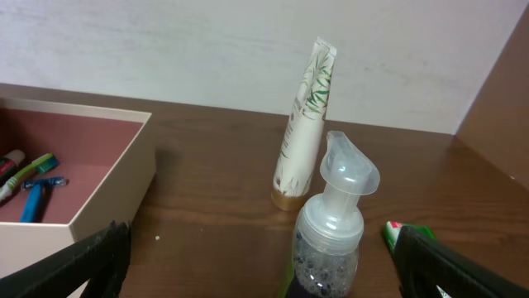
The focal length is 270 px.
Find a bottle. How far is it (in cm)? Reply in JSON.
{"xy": [329, 223], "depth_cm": 16.6}
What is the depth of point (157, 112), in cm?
55.1
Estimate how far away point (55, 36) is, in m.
0.52
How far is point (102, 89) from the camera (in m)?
0.58
